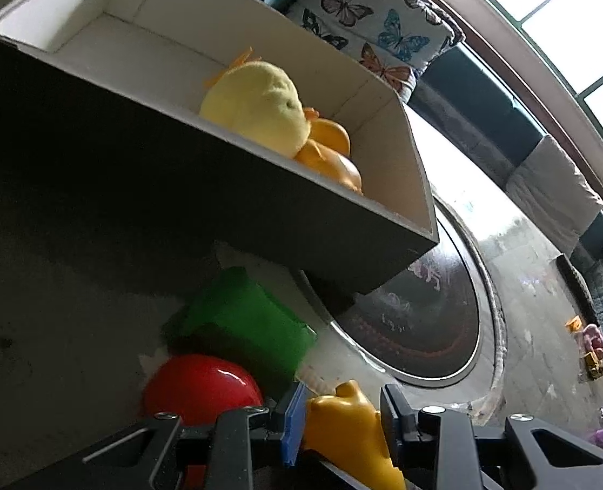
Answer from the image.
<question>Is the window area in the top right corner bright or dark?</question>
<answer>Very bright</answer>
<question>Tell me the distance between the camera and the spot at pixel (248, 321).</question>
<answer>0.178 m</answer>
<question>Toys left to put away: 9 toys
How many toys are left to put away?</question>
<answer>There are 9 toys left to put away.</answer>
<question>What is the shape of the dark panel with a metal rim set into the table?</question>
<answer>The dark panel is round.</answer>
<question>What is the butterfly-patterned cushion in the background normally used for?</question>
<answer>Resting or leaning against</answer>
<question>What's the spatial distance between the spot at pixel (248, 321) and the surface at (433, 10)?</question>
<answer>1.732 m</answer>
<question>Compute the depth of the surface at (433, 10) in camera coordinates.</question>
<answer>1.440 m</answer>
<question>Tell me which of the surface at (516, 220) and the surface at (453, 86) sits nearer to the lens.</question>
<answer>the surface at (516, 220)</answer>
